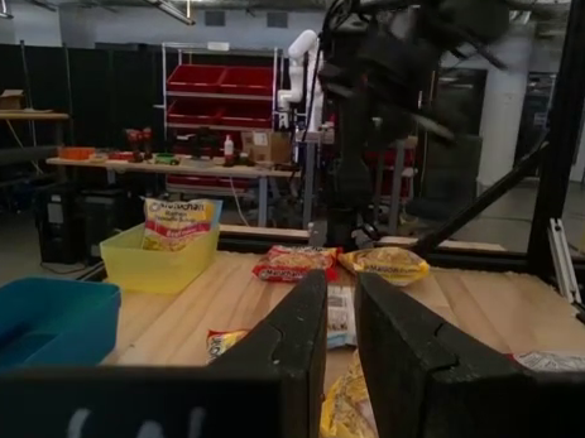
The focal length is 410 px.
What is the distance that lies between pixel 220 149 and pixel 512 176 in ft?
9.61

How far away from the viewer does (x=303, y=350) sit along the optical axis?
0.209 feet

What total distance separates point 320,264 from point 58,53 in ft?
14.99

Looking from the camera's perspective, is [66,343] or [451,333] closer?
[451,333]

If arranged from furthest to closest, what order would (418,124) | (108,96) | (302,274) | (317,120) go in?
1. (108,96)
2. (317,120)
3. (302,274)
4. (418,124)

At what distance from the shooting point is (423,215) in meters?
3.25

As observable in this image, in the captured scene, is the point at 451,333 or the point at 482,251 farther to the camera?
the point at 482,251

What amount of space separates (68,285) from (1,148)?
160.15 inches

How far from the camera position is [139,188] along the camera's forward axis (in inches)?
136.56

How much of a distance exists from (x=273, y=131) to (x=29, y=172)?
236.9cm

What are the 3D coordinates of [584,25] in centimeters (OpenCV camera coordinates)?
(46.7, -31.0, 63.0)

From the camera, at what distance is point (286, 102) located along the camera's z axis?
2.76 metres

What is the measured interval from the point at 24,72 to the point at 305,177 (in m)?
3.34

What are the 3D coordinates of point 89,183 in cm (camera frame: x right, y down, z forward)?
(-161.3, -28.1, 331.2)

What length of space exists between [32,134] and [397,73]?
432.7 cm

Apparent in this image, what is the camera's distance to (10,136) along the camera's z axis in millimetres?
3759

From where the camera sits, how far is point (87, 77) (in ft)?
13.82

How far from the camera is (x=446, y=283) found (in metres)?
0.68

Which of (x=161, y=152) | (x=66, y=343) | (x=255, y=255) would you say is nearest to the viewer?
(x=66, y=343)

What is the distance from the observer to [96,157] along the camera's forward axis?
3.35 metres

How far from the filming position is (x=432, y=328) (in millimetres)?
70

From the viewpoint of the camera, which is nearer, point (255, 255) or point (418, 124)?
point (418, 124)

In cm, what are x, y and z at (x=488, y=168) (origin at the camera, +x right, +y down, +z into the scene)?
(230.6, -59.5, 470.5)
